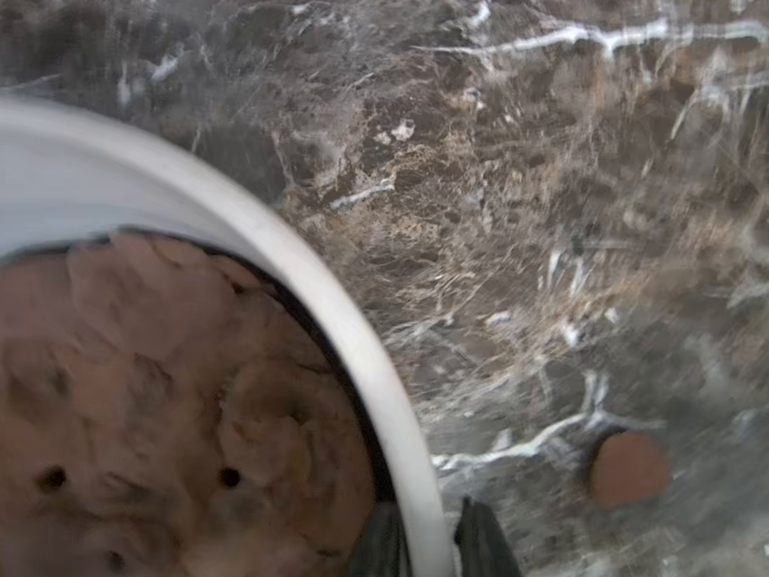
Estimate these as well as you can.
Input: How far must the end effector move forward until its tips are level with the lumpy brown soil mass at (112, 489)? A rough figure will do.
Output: Approx. 2 centimetres
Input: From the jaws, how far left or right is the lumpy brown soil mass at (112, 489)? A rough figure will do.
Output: 9 centimetres left
